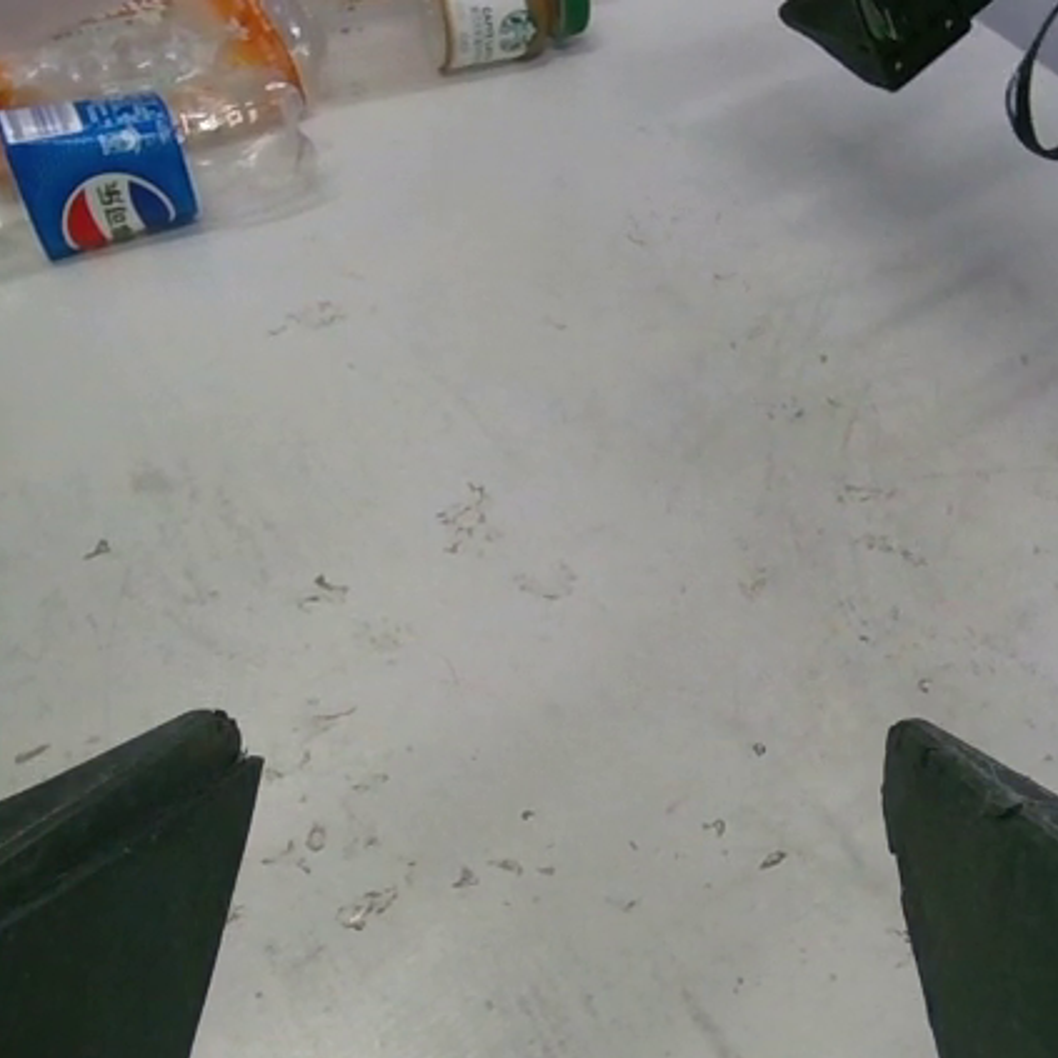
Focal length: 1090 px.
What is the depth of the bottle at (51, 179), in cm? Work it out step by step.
Real size: about 6.8 cm
Opposite edges: (43, 105), (60, 259)
Size in the image = sqrt((60 - 43)^2 + (259 - 105)^2) = 155 px
Distance from the camera = focal length * real size / size in the image = 1090 * 6.8 / 155 = 47.8 cm
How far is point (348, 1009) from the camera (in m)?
0.36
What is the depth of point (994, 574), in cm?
47.9
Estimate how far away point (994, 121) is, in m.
0.66
